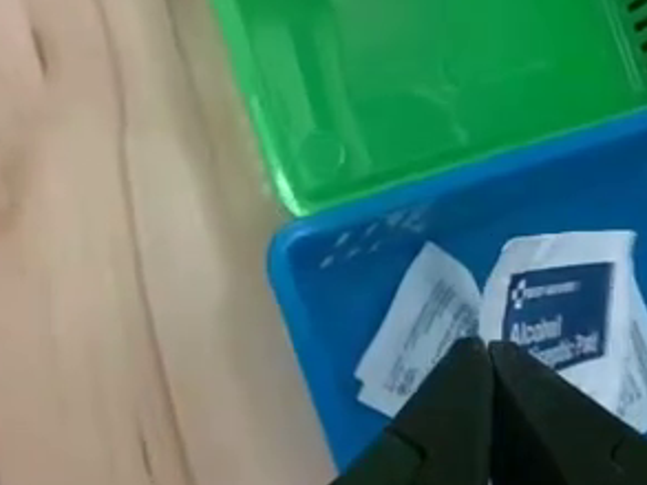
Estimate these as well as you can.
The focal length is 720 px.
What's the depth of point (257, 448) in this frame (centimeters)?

19.7 centimeters

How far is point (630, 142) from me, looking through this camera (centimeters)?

17.1 centimeters

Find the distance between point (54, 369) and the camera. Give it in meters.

0.191 meters

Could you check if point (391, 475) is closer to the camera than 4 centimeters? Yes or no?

No

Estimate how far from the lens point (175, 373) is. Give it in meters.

0.196 meters

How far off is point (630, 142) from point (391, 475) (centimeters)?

13.6 centimeters

